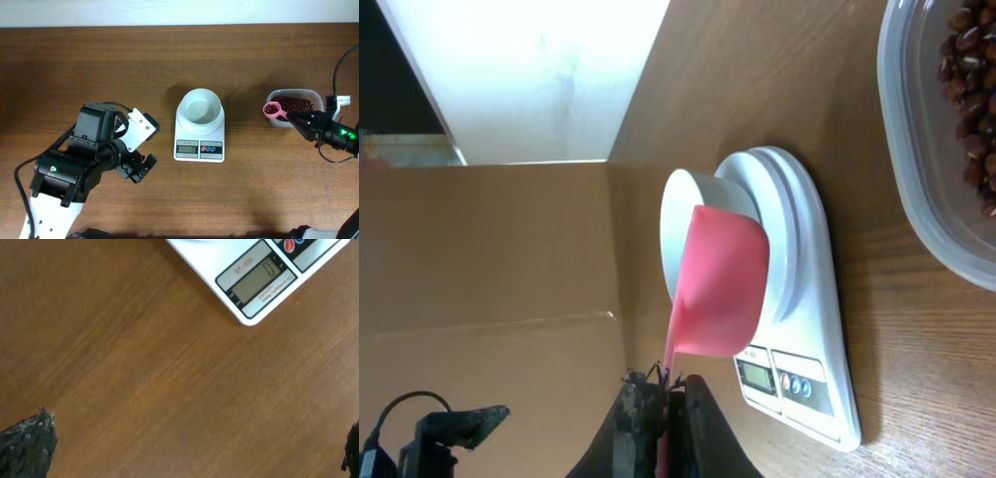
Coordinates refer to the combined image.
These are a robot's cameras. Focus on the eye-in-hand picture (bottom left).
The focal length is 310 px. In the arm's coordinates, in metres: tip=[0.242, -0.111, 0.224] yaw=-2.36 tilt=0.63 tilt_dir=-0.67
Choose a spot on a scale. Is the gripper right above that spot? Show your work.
Scale: pixel (284, 258)
Spot straight below the gripper: (223, 395)
Gap right in the image: about 0.063 m
Gap up in the image: about 0.140 m
Image right, in the arm's axes = (cos(yaw), sin(yaw)) = (cos(-2.36), sin(-2.36)) = (-0.710, -0.704)
Image up, in the arm's axes = (-sin(yaw), cos(yaw)) = (0.704, -0.710)
Move = gap right * image right + gap up * image up = 0.063 * (-0.710, -0.704) + 0.140 * (0.704, -0.710) = (0.054, -0.144) m
Goal = tip + move = (0.242, -0.111) + (0.054, -0.144) = (0.296, -0.255) m
Length of the move = sqrt(0.054^2 + (-0.144)^2) = 0.154 m
Lined up (within 0.02 m)? 0.154 >= 0.02, so no
